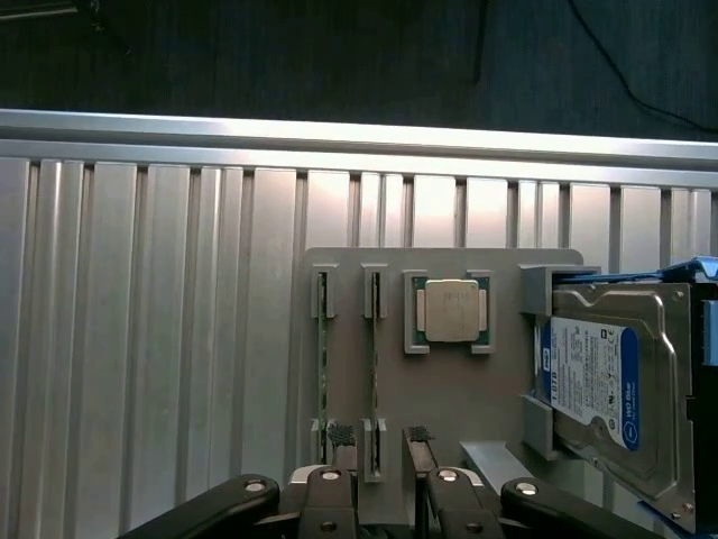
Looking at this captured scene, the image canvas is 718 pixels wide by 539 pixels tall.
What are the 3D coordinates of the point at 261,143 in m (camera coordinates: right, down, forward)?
(-0.072, -0.099, 0.332)

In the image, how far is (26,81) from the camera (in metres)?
1.156

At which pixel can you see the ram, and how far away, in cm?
(373,371), 31.0 cm

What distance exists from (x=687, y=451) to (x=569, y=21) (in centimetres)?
139.3

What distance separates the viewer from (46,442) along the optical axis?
318 mm

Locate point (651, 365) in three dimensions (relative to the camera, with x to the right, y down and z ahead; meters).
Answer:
(0.131, 0.041, 0.196)

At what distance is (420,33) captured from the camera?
1.207 m

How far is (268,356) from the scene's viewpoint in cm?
32.3

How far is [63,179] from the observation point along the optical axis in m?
0.325

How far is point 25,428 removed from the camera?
0.318 metres

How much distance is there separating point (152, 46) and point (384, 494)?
4.235ft

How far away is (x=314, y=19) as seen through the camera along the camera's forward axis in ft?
3.928

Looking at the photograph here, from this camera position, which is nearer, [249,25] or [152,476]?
[152,476]

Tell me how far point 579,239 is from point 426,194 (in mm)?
121

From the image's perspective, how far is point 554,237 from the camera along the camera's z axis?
1.094 feet

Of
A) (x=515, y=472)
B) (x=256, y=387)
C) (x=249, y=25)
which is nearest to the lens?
(x=515, y=472)

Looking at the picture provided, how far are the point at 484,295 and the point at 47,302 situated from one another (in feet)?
1.041

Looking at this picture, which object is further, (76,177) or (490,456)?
(76,177)
